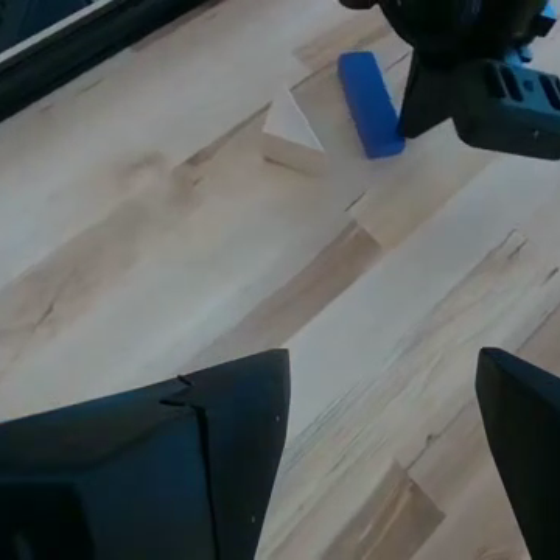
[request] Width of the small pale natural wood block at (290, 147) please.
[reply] 34 mm
